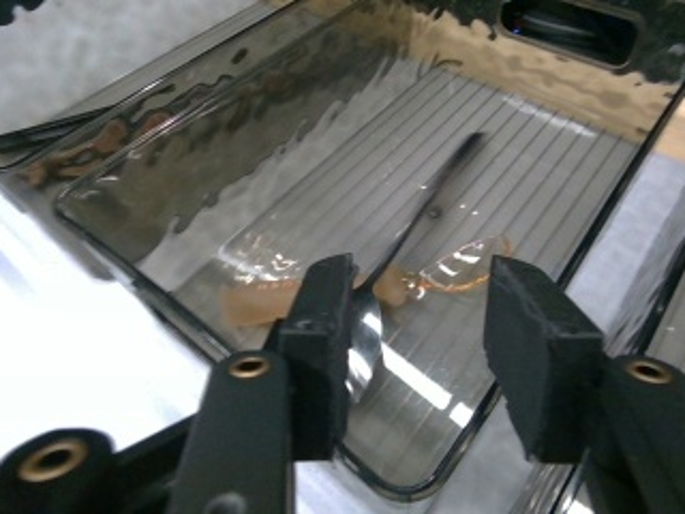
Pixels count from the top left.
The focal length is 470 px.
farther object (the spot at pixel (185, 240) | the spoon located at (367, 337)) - the spot at pixel (185, 240)
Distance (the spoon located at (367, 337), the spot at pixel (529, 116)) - 17.8cm
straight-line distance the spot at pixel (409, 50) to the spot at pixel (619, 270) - 20.4cm
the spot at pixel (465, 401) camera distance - 18.0cm
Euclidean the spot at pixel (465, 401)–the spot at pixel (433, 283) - 5.6cm
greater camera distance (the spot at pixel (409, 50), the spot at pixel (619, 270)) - the spot at pixel (409, 50)
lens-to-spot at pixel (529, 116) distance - 27.7cm
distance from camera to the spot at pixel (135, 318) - 22.4cm
